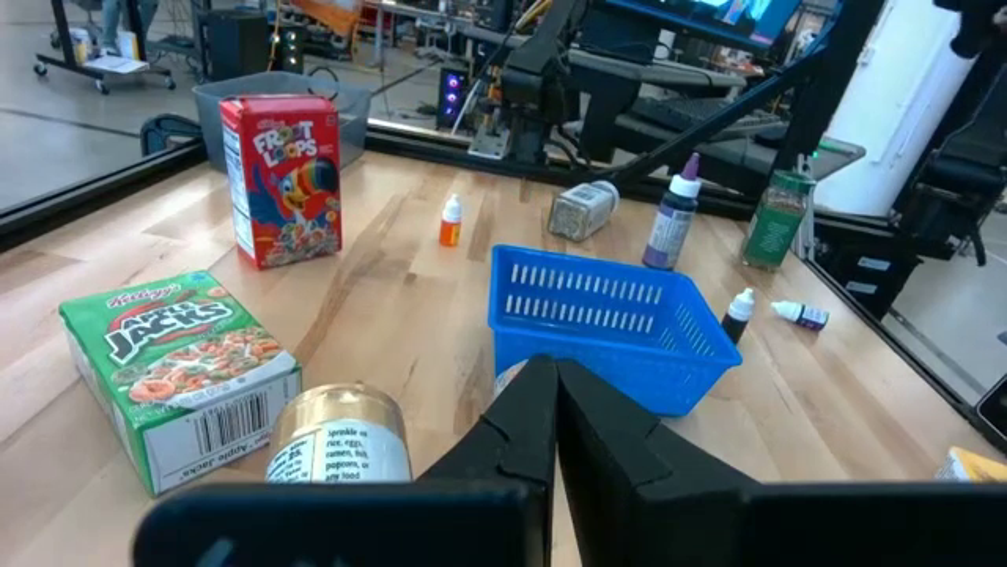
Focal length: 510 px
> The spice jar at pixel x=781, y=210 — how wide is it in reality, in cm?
5.0 centimeters
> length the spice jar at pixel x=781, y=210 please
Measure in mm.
120 millimeters
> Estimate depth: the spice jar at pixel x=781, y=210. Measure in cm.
59.3 centimeters
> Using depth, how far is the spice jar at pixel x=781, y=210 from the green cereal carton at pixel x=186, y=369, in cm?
60.4 centimeters
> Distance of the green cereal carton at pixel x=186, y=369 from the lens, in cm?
25.8 centimeters
